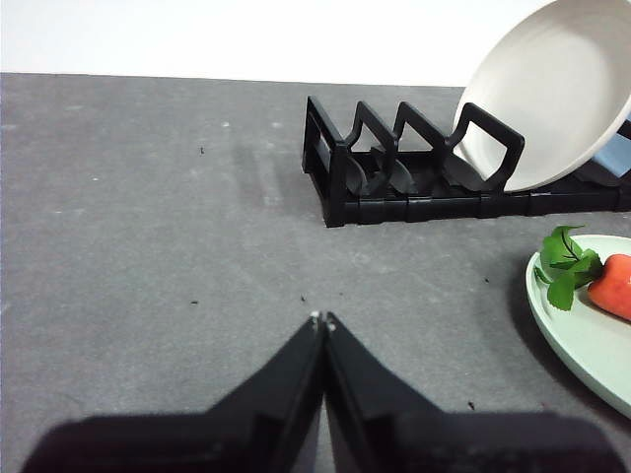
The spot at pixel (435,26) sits 74.3 centimeters from the camera.
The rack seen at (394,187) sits 41.7 centimeters from the camera.
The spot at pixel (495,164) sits 47.9 centimeters from the camera.
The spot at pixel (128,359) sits 25.7 centimeters from the camera.
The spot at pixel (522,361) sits 28.5 centimeters from the camera.
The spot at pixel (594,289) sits 32.3 centimeters from the camera.
